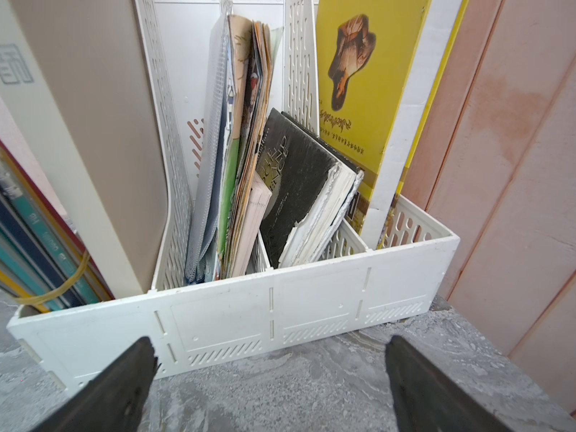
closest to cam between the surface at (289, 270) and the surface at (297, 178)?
the surface at (289, 270)
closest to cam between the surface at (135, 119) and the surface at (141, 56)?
the surface at (135, 119)
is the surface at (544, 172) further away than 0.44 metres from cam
no
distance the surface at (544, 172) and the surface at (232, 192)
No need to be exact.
~0.24 metres
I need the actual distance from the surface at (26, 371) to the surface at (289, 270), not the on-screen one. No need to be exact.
~0.25 metres
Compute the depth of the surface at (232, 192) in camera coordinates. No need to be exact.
~0.18 metres
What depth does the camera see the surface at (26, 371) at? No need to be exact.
~0.20 metres
